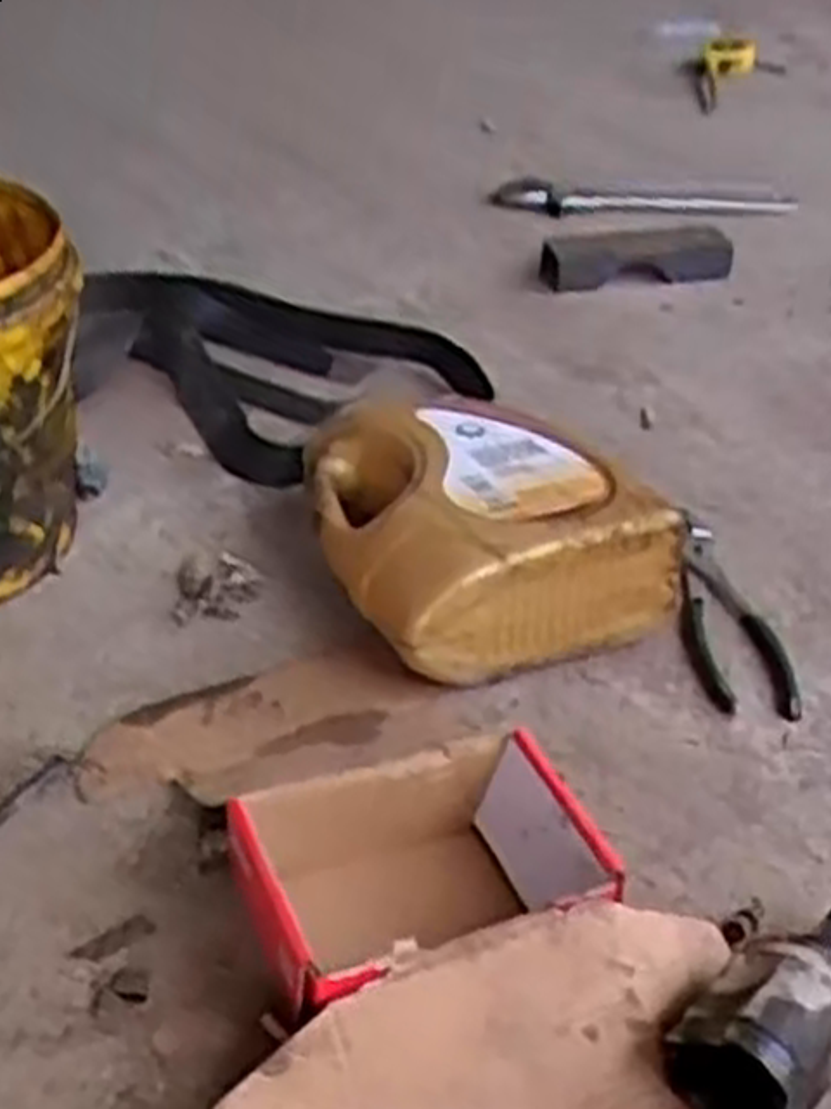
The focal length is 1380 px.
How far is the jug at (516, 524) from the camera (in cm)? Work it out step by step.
Edges: (316, 534), (684, 534)
Physical span: about 28.0 cm
Apparent span = 684 - 316 = 368 px
Depth = focal length * physical span / apparent span = 1380 * 28.0 / 368 = 105.0 cm
